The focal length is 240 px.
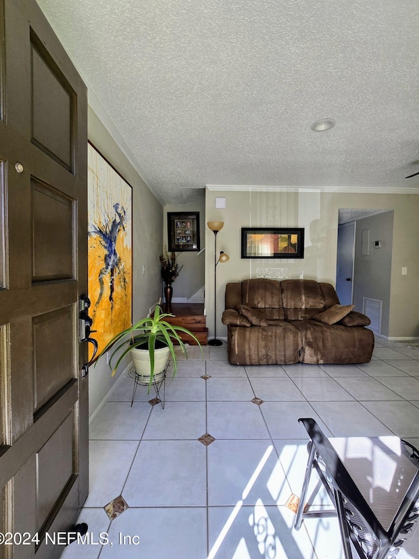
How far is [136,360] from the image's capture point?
2.10 m

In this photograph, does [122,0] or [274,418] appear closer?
[122,0]

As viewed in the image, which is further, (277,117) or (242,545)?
(277,117)

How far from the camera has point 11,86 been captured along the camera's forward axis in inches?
26.8

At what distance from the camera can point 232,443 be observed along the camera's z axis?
170cm

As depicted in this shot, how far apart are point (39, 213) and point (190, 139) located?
1954mm

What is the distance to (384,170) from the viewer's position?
10.5 ft

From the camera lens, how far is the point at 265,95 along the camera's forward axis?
67.3 inches

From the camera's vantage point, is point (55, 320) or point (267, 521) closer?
point (55, 320)

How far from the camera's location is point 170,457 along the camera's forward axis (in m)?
1.58

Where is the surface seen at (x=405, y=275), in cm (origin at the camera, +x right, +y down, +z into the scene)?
(335, -7, 416)

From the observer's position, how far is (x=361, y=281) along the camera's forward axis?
4.93 metres

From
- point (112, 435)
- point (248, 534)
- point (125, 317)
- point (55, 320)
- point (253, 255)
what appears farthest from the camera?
point (253, 255)

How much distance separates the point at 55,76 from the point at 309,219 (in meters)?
3.87

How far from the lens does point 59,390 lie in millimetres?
1001

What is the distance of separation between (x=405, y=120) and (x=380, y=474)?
2.57 meters

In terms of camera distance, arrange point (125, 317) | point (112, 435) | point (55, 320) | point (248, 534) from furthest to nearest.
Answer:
point (125, 317) → point (112, 435) → point (248, 534) → point (55, 320)

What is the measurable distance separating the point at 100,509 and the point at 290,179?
3.98 metres

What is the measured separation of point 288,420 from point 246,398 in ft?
1.42

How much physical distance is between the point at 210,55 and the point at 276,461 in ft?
8.15

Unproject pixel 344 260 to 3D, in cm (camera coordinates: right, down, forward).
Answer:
(305, -42, 548)

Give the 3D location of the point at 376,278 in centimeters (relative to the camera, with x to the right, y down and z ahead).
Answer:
(309, -2, 451)

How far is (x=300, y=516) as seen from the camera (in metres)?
1.16
